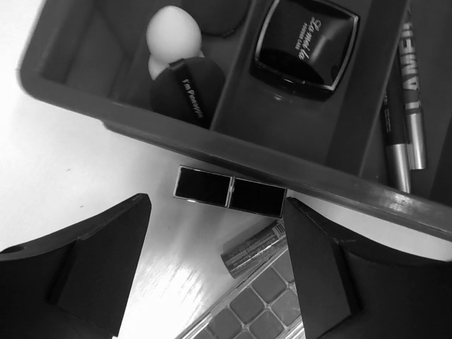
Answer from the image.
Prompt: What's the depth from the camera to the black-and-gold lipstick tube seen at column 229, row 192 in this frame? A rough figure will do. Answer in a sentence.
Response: Its depth is about 19 cm.

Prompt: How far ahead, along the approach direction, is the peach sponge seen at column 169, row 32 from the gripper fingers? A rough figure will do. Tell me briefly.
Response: Approximately 9 cm.

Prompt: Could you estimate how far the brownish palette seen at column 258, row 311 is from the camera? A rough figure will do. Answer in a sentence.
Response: I'd estimate 20 cm.

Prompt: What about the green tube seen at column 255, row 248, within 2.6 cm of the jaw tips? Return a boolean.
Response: false

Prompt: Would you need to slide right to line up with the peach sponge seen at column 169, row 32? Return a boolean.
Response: false

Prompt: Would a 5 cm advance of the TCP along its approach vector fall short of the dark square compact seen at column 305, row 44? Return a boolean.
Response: true

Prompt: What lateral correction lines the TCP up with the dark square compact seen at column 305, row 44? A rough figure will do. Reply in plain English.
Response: 6 cm right to line up with the dark square compact seen at column 305, row 44.

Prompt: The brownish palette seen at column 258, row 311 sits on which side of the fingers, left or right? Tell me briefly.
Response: Hmm, right.

